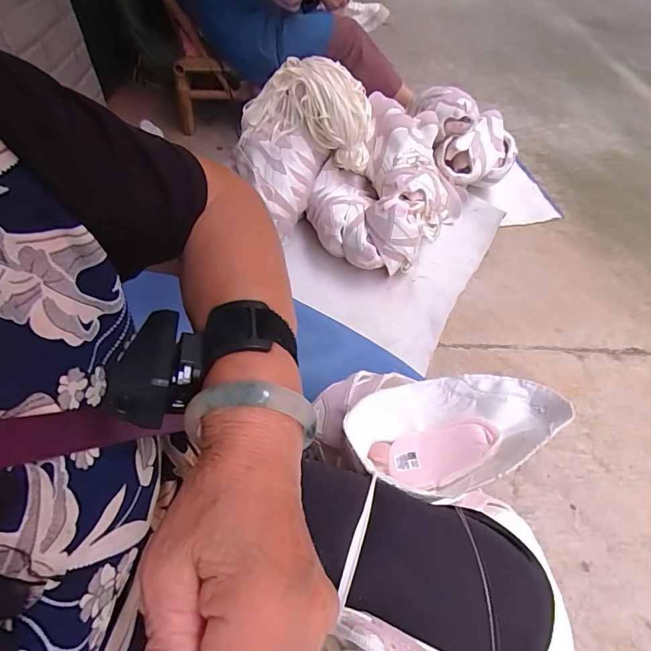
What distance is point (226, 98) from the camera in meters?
1.396

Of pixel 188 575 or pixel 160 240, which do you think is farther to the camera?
pixel 160 240

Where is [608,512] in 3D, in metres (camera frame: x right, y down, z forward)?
(0.498, 0.329, 0.796)

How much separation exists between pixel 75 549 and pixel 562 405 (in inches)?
16.99

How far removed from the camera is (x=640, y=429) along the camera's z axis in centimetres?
90.5

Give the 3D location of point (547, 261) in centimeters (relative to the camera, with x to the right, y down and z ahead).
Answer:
(60.5, -17.4, 123.0)

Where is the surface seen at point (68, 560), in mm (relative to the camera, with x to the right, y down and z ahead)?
(-118, 108, 207)

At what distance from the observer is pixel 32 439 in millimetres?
202

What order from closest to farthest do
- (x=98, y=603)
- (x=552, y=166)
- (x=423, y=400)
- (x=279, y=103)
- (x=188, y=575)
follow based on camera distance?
(x=188, y=575) → (x=98, y=603) → (x=423, y=400) → (x=279, y=103) → (x=552, y=166)

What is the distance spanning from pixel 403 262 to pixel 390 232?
97 mm

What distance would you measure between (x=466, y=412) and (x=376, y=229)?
0.621 meters

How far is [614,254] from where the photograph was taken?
125.4 cm

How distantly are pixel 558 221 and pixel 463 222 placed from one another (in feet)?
1.054

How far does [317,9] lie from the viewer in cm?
127.4

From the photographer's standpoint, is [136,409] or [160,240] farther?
[160,240]

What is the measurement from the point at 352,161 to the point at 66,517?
103.9cm

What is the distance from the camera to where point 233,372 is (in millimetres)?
218

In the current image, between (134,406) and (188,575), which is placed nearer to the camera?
(188,575)

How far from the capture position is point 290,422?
0.216 m

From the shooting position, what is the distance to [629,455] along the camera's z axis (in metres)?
0.865

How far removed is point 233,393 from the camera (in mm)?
208

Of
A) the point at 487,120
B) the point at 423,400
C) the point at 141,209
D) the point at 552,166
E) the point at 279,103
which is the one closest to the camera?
the point at 141,209

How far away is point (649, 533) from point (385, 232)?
747mm
